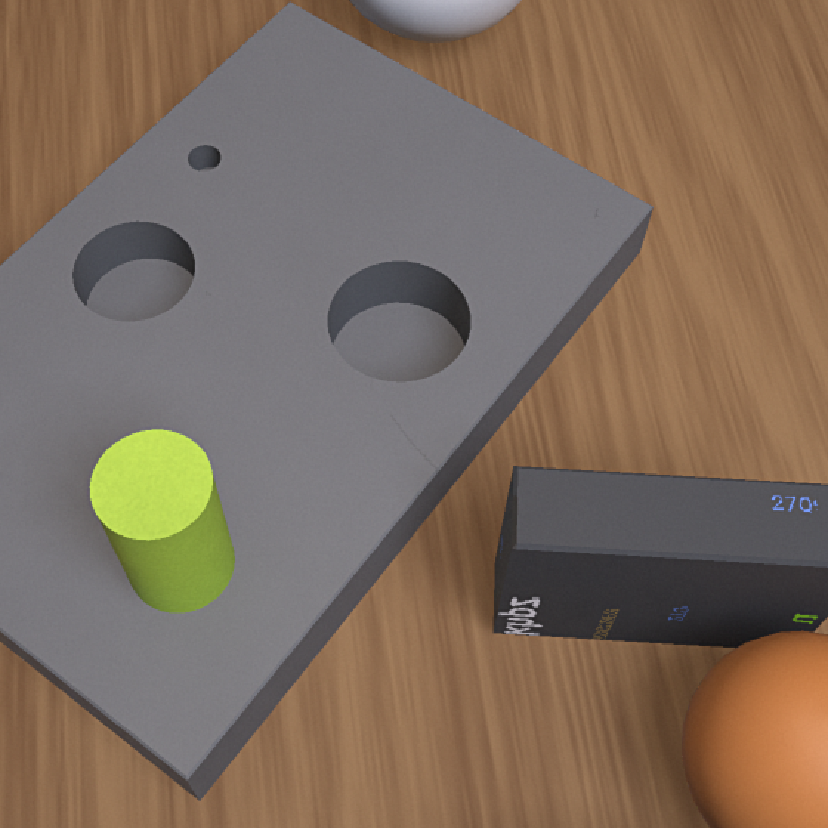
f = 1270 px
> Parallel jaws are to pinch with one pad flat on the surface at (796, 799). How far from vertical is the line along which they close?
38 deg
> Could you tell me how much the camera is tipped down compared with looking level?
61 deg
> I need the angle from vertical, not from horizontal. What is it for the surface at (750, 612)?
0 deg
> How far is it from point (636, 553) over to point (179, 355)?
11 cm
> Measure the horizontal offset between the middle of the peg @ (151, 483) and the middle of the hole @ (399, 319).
7 cm
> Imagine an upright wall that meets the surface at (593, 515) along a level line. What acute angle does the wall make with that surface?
90 deg
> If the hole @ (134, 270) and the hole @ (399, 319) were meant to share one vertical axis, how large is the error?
6 cm
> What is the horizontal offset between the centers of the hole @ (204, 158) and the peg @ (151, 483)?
10 cm
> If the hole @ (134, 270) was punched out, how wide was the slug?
3 cm
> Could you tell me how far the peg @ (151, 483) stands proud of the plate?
4 cm
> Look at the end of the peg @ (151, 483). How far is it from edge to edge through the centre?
2 cm
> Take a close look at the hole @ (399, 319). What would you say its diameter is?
3 cm
